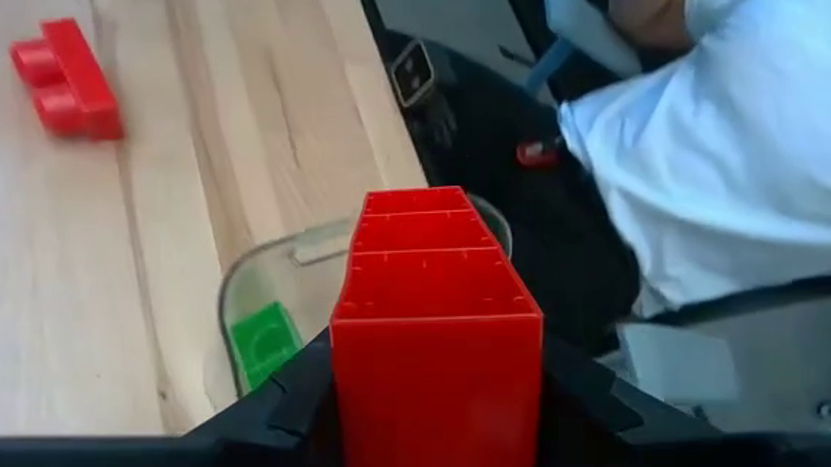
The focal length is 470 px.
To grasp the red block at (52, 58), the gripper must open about 3.9 cm.
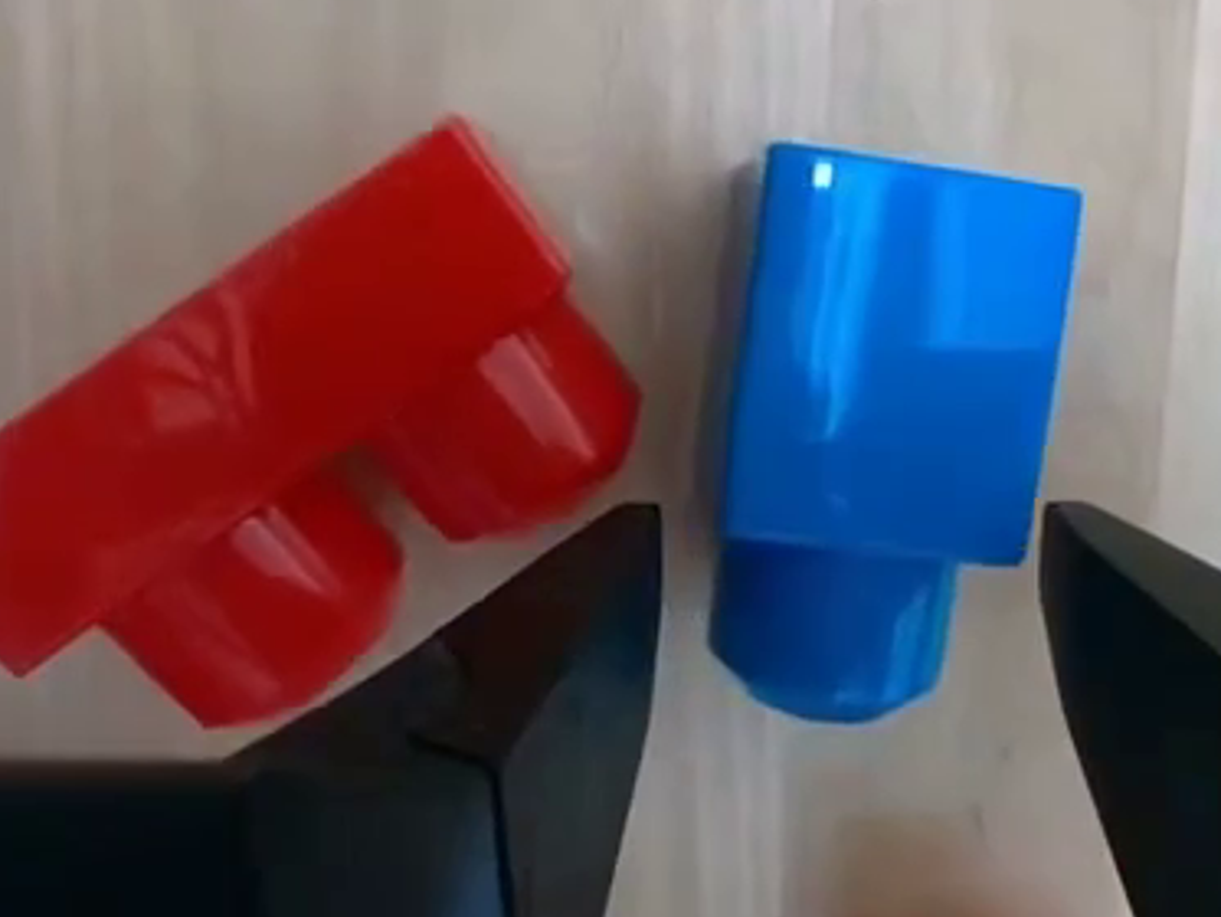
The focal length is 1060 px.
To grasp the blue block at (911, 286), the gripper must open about 3.0 cm.
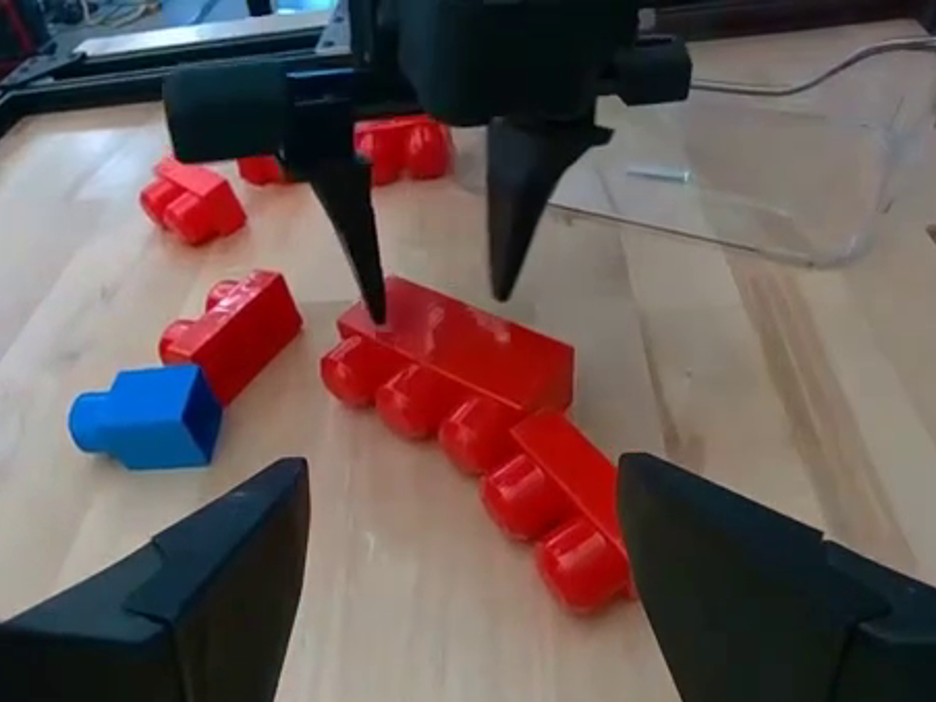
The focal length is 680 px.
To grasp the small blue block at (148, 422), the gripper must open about 4.3 cm.
